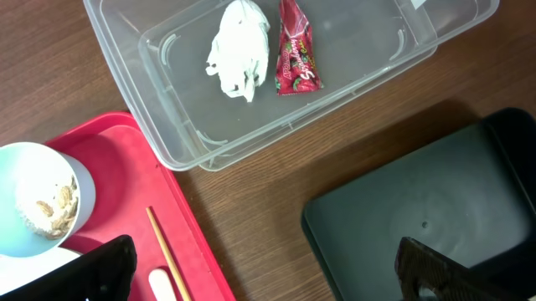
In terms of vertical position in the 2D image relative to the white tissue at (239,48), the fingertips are further down.
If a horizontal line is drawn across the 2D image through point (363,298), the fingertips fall above it.
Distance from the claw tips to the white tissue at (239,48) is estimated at 251 mm.
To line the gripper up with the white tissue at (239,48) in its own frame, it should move 31 mm left and 49 mm up.
